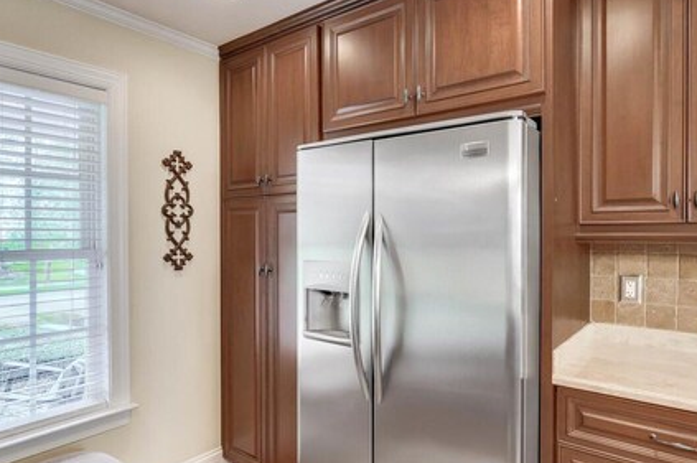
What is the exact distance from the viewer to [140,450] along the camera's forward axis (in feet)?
7.78

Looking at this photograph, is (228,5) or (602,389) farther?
(228,5)

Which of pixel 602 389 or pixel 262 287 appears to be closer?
pixel 602 389

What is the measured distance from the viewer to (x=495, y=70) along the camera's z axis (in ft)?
5.67

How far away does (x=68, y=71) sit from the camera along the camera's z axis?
2.13 meters

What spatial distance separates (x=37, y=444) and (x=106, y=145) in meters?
1.35

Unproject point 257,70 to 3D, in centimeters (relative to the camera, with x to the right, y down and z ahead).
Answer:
(-48, -85, 256)

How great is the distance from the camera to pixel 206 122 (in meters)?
2.71

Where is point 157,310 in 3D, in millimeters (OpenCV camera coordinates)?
(-997, 414, 2456)

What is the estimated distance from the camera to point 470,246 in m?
1.58

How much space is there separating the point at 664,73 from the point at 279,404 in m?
2.19

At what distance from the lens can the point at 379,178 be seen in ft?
5.90

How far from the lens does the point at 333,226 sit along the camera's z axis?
195cm

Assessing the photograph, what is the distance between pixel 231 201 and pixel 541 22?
1759 millimetres

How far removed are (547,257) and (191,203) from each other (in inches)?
72.8

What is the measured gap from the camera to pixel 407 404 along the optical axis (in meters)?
1.71

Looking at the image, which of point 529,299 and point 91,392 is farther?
point 91,392

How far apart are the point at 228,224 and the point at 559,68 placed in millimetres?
1831

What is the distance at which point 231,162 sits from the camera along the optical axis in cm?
269

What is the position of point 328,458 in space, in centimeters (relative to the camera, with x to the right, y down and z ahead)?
(-8, 95, 196)

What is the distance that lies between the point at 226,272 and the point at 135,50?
4.07 ft
